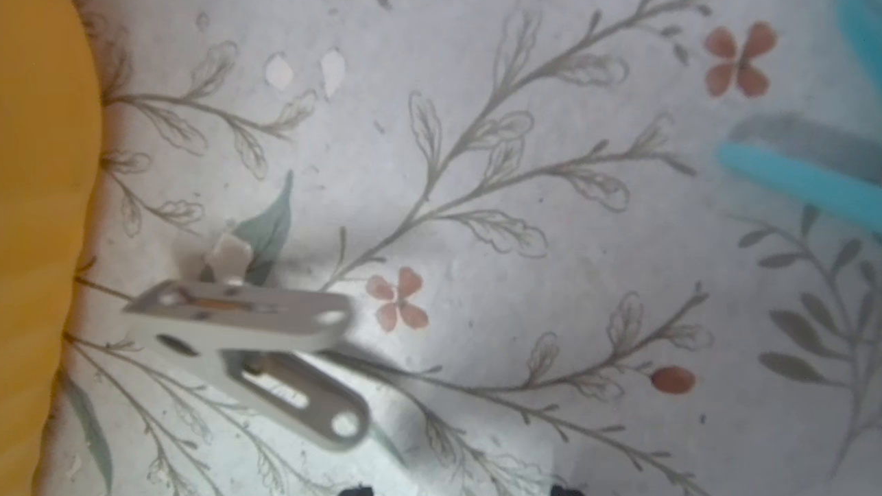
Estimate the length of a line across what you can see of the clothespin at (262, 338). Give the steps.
True span ≈ 2.8 cm
Edge pixels: (231, 396), (289, 290)
Span in the image = √((289 - 231)² + (396 - 290)²) = 121 px
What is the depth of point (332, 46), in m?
0.092
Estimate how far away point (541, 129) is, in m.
0.088
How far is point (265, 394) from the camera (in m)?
0.107
